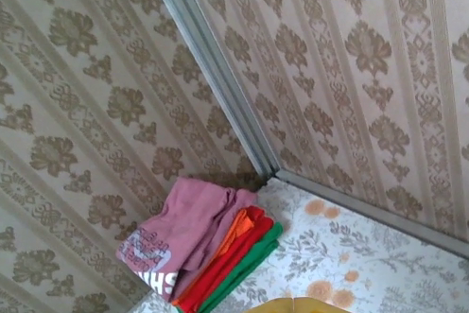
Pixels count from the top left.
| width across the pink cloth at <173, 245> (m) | 0.196 |
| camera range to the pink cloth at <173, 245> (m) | 0.597 |
